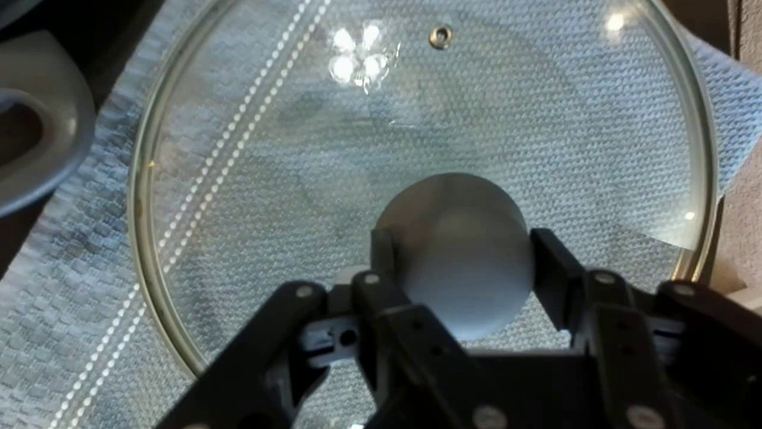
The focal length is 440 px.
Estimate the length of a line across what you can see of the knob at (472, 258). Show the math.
Physical span ≈ 6.2 cm
Edge pixels: (396, 195), (524, 301)
Span in the image = sqrt((524 - 396)^2 + (301 - 195)^2) = 166 px
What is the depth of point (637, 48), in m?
0.269
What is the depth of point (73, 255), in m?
0.228
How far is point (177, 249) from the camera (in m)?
0.237
